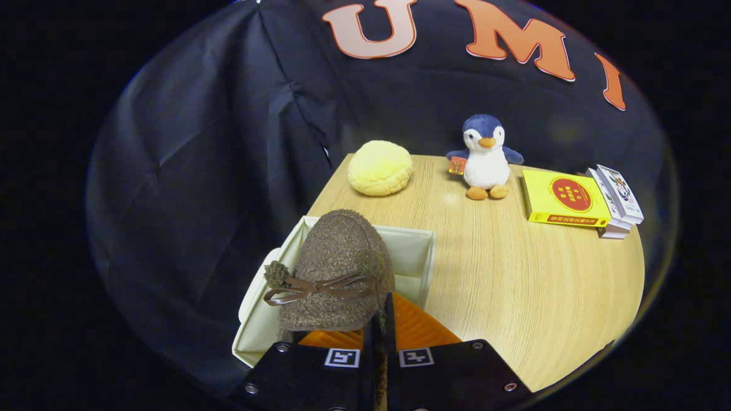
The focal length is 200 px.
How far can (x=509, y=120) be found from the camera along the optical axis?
0.47m

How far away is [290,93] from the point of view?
66.8cm

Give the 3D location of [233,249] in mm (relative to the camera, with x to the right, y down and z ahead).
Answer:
(-488, 174, 620)

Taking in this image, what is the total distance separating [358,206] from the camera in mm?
520

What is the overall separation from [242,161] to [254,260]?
445mm

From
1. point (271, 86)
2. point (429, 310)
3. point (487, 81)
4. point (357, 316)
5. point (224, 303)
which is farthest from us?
point (271, 86)

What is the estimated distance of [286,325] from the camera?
100 millimetres

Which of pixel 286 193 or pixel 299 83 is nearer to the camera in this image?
pixel 299 83

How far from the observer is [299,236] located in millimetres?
282

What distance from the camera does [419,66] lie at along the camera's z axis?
477mm

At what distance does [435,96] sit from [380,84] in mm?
198

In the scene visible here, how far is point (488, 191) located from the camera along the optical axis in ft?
1.49

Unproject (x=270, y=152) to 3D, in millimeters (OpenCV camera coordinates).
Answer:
(-389, -249, 740)

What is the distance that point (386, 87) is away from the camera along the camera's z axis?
1.965 feet

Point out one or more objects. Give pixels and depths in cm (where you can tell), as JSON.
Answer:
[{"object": "round yellow plush bun", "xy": [380, 167], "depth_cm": 45.7}, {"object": "wooden table", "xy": [536, 279], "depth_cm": 27.0}, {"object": "yellow book", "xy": [564, 199]}, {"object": "open cream storage box", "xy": [415, 254], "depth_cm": 26.5}, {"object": "blue-and-white penguin toy", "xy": [485, 158], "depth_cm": 40.1}, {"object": "brown fuzzy shoe", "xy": [340, 270], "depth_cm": 13.5}]

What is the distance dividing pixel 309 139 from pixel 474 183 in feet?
2.26

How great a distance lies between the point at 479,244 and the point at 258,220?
78.4 cm

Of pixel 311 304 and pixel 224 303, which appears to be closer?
pixel 311 304
